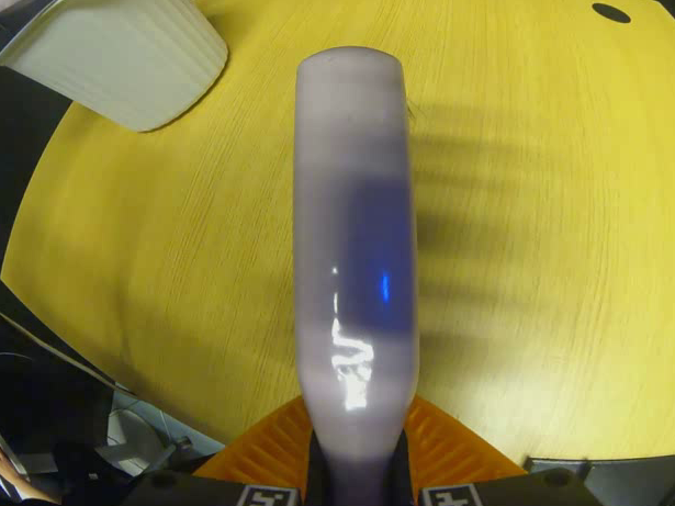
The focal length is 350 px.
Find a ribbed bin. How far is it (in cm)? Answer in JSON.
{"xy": [128, 42], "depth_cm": 18.1}
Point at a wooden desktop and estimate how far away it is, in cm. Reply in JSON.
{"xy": [578, 294], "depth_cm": 18.5}
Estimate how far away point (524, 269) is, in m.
0.20
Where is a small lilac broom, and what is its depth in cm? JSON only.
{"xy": [353, 239], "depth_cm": 9.1}
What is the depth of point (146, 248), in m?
0.27
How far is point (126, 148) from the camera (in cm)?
30.9
